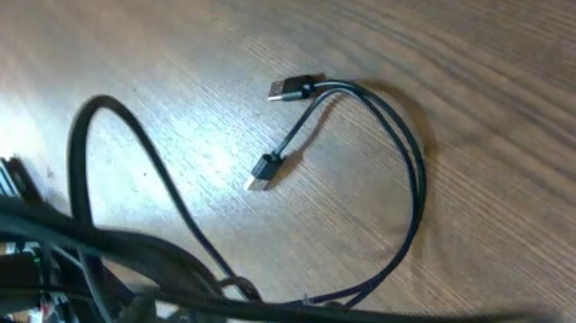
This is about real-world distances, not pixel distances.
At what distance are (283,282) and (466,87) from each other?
15.9 cm

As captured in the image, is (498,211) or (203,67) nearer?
(498,211)

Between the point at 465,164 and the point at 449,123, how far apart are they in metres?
0.021

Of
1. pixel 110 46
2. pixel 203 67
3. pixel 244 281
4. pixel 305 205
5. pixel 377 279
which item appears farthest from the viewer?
pixel 110 46

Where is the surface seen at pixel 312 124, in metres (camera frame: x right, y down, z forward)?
(0.014, -0.022, 0.280)

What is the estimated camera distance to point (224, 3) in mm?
328

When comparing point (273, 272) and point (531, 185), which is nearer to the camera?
point (531, 185)

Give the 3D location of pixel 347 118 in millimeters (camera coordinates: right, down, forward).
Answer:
(33, -24, 266)

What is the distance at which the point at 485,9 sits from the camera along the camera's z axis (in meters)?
0.218

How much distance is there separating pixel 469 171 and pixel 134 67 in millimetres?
300

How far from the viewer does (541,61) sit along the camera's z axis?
205mm

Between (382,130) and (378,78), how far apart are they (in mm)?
28

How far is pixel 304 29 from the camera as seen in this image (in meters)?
0.283

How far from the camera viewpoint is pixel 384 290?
0.253m

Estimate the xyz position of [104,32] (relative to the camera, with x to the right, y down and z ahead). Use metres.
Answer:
(-0.181, -0.128, 0.438)

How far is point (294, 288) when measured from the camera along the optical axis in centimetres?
29.1

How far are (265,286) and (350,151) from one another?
0.360 ft

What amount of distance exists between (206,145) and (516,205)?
8.27 inches

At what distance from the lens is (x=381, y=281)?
253 millimetres

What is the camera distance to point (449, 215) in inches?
9.06

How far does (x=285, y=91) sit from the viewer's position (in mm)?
290

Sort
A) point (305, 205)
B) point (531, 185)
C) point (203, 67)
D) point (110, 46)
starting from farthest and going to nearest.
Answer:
1. point (110, 46)
2. point (203, 67)
3. point (305, 205)
4. point (531, 185)

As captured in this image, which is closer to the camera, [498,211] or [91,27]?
[498,211]
